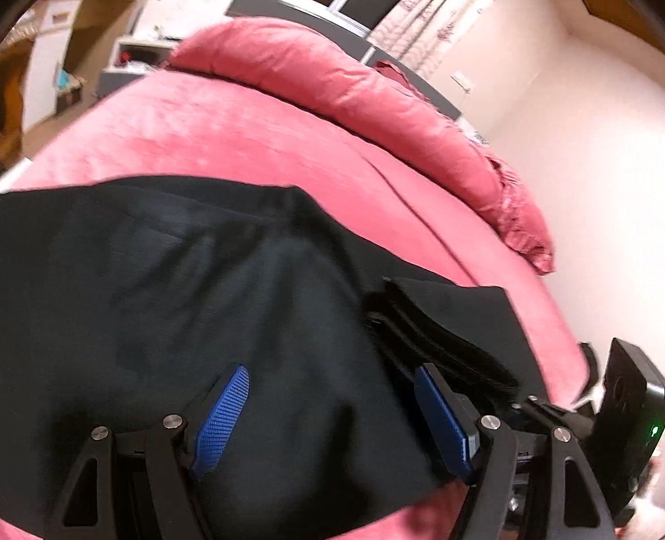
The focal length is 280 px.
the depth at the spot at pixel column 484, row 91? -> approximately 69.5 inches
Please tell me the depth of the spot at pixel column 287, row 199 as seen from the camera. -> approximately 9.1 inches
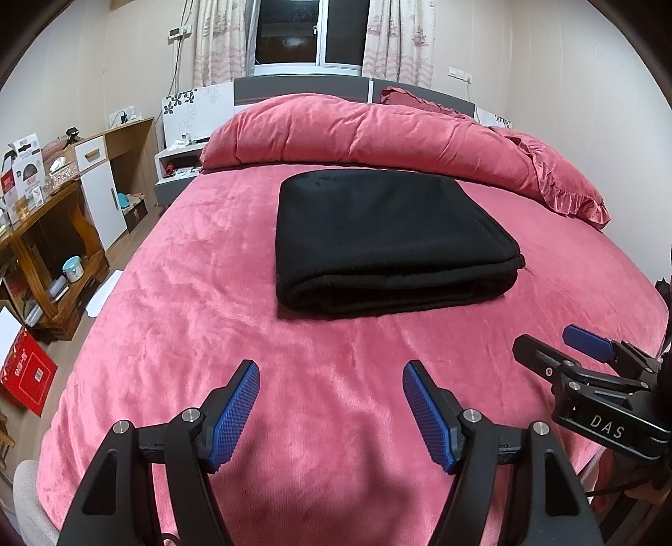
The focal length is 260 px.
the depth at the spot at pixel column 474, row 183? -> approximately 26.7 inches
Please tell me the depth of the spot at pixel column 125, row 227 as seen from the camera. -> approximately 47.4 inches
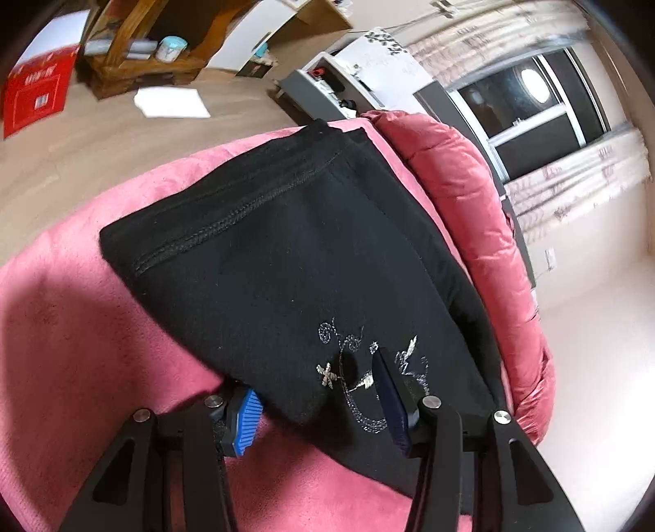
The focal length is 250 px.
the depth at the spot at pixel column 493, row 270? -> approximately 22.6 inches
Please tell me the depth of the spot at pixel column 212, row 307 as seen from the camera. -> approximately 3.7 inches
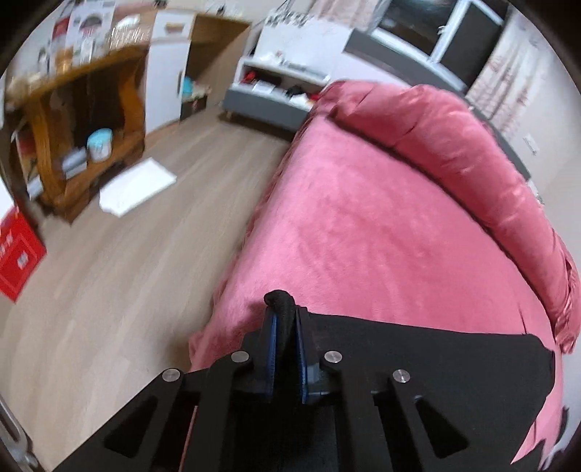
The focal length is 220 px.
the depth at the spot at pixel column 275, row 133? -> approximately 50.6 inches
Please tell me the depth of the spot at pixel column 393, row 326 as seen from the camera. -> approximately 5.8 inches
